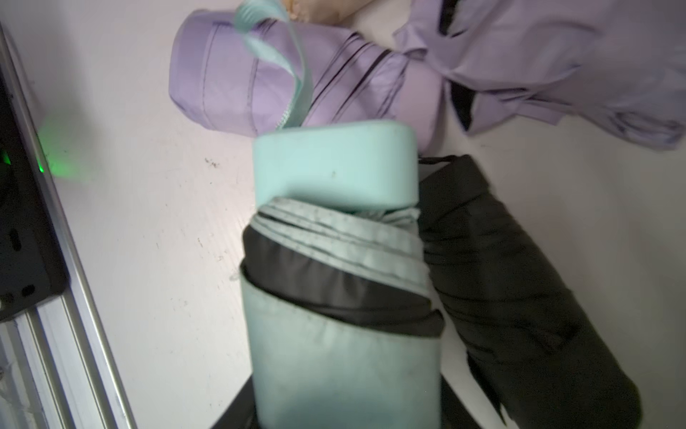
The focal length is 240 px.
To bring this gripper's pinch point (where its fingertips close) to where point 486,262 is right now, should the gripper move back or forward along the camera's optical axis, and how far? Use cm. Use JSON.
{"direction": "forward", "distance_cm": 3.1}

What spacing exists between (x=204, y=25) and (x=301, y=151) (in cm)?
13.3

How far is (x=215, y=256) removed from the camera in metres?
0.171

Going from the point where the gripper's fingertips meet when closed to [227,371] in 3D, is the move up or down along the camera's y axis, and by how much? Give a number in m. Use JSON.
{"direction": "down", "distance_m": 0.053}

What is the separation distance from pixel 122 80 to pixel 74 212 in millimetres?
99

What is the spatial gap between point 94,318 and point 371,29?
0.278 metres

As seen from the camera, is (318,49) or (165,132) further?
(165,132)

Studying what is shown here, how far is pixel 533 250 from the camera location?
0.127m

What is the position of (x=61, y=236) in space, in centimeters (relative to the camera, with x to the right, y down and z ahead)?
(-21.1, 1.7, 18.0)

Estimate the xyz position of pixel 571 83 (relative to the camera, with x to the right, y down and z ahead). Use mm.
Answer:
(120, -63, 127)

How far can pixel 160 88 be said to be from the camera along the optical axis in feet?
0.587

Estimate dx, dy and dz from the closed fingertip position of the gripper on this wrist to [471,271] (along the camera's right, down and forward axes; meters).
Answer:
(0.067, -0.021, 0.032)

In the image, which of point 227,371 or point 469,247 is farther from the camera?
point 227,371

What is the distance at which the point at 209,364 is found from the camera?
0.169 metres

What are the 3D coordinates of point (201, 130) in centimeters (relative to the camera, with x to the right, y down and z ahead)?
(-10.4, -5.6, 17.6)

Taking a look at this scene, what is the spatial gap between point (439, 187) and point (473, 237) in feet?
0.101

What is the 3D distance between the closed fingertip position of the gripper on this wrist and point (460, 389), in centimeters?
11.1

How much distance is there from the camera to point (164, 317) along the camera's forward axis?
17.2cm

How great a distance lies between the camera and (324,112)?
13.5 cm

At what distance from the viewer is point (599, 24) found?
105 millimetres

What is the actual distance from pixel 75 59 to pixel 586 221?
383 mm

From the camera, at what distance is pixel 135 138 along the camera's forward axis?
7.04 inches

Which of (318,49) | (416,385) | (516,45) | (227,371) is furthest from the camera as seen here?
(227,371)

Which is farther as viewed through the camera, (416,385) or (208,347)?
(208,347)

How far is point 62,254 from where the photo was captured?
0.179 metres

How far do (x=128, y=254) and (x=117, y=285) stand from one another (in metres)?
0.022

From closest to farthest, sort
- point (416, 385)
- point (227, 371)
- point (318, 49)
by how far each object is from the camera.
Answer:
point (416, 385), point (318, 49), point (227, 371)
